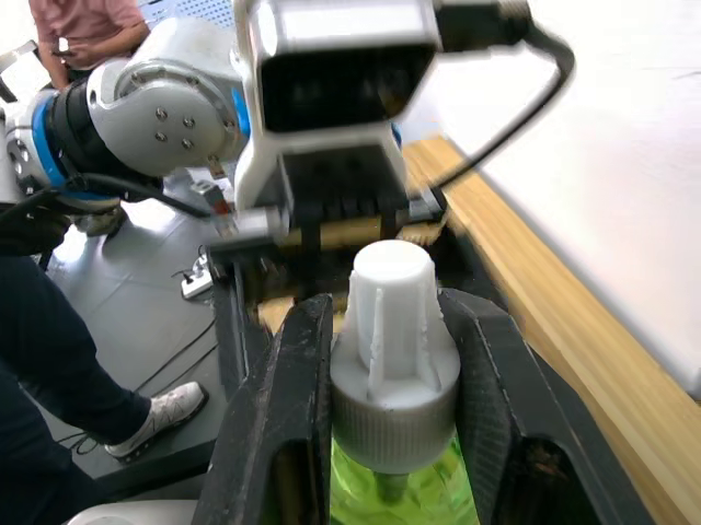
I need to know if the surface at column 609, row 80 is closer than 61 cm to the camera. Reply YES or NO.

YES

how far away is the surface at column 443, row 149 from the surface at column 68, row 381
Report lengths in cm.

81.0 cm

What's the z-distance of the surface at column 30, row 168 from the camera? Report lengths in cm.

22.1 cm

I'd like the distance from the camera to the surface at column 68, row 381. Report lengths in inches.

32.1 in

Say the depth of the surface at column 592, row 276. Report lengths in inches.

13.8 in

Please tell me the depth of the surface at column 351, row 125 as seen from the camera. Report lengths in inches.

4.9 in

